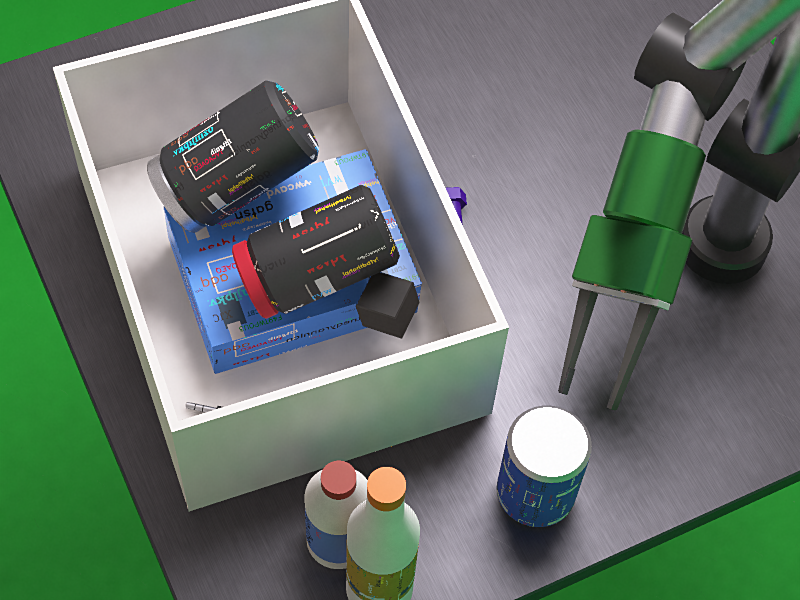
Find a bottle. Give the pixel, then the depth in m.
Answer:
(382, 541), 1.238 m

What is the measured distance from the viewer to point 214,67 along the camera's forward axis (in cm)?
153.0

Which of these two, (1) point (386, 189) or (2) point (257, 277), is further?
(1) point (386, 189)

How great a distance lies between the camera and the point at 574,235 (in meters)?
1.586

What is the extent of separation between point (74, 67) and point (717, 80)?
0.593m

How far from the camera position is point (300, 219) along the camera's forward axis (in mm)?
1394

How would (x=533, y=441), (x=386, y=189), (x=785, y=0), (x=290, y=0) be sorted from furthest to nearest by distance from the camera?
1. (x=290, y=0)
2. (x=386, y=189)
3. (x=533, y=441)
4. (x=785, y=0)

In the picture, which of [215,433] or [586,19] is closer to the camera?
[215,433]

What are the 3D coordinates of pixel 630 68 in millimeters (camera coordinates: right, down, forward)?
(252, -253, 1698)

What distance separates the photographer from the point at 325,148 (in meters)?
1.626

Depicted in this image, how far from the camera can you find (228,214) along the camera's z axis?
1.449m

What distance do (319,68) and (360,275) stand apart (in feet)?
0.956

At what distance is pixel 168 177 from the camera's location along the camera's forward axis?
1.418 m

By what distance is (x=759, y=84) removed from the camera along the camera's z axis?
4.482 ft

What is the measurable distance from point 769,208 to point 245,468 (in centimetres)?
61.9

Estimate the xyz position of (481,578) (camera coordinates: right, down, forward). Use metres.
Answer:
(0.073, 0.251, 1.399)

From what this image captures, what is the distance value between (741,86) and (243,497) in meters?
0.711

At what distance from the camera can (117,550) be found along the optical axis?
94.08 inches
